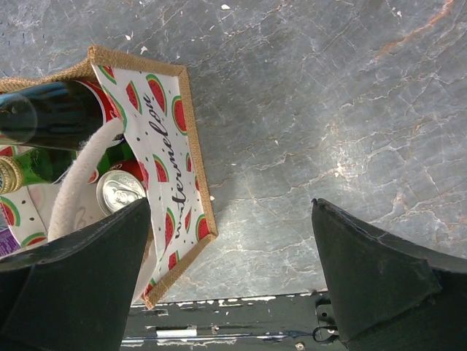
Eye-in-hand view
<question>How far does the bag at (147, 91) sit from the gripper fingertips?
Options: 17.7 cm | 5.5 cm | 31.8 cm | 9.8 cm</question>
<answer>17.7 cm</answer>
<question>Which side of the fingers is the green bottle on, and how far over?
Options: left: 15.8 cm | right: 15.8 cm</question>
<answer>left: 15.8 cm</answer>
<question>How far away from the fingertips is the beverage can at (119, 188)?
Options: 15.6 cm | 22.3 cm | 31.8 cm | 45.4 cm</question>
<answer>15.6 cm</answer>
<question>Forward distance along the gripper's pointing direction, fingertips to the green bottle?
Options: 14.0 cm | 7.2 cm</question>
<answer>7.2 cm</answer>
